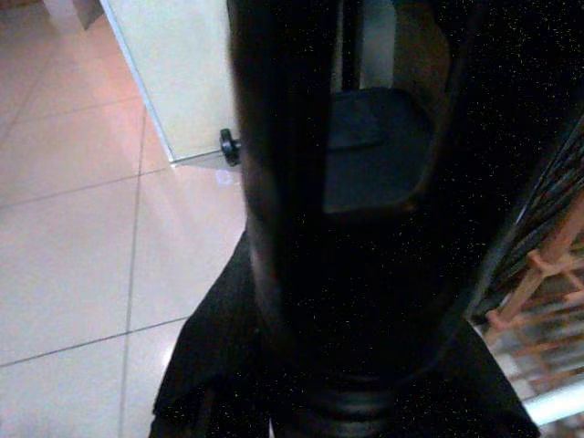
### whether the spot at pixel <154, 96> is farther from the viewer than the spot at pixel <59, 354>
Yes.

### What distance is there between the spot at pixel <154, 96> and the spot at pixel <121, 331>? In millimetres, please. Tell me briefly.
~601 millimetres

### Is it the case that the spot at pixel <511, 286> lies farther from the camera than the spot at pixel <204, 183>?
No.

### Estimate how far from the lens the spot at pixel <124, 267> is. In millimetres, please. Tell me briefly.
About 902 millimetres.

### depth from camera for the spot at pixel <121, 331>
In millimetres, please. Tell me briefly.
The depth is 794 millimetres.

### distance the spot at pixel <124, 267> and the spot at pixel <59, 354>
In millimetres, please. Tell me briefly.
About 221 millimetres apart.

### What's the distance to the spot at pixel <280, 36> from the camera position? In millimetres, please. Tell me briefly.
45 millimetres, roughly.

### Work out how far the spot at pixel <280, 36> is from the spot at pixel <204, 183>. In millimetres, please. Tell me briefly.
1057 millimetres

